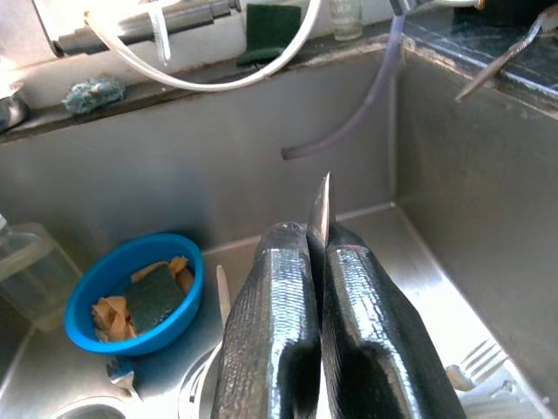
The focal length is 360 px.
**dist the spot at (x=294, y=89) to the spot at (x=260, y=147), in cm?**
7.8 centimeters

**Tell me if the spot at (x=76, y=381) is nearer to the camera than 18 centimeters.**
no

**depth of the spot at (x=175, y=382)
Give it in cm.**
35.1 centimeters

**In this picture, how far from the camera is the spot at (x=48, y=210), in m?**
0.421 meters

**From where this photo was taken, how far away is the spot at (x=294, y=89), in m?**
0.384 meters

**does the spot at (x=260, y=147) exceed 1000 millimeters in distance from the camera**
no

